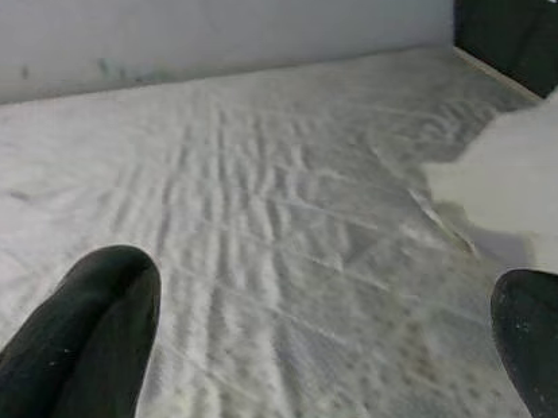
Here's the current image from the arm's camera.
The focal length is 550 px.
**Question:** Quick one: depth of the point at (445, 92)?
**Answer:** ~40.8 in

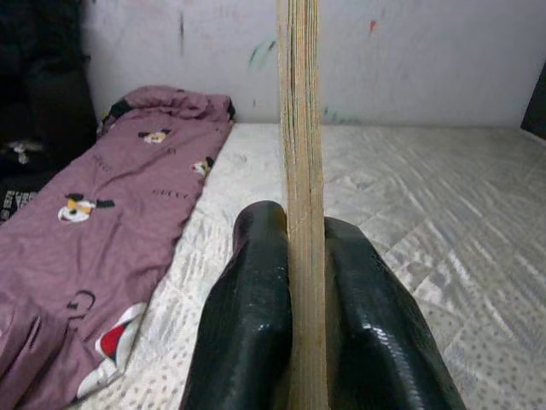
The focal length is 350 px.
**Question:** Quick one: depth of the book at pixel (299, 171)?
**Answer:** ~3.0 in

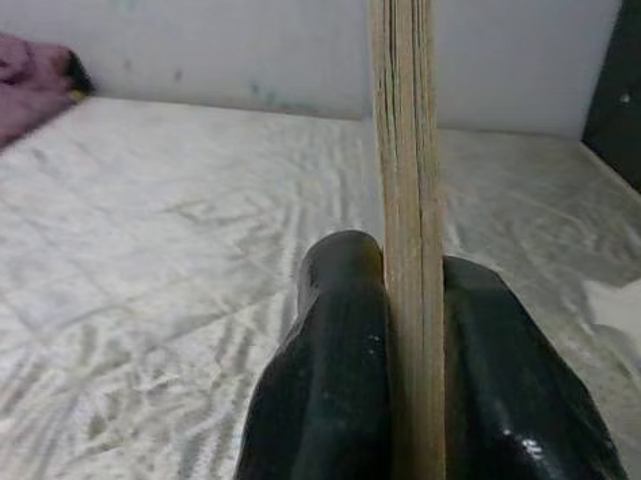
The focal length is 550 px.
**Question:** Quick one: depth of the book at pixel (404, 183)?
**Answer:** ~3.0 in

